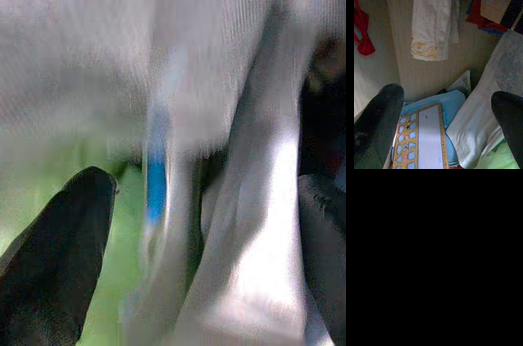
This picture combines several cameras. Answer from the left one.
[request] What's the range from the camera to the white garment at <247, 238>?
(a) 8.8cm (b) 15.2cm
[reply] a
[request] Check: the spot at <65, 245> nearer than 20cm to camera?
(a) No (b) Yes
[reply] b
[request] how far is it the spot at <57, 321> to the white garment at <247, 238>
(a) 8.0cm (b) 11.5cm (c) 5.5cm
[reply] c
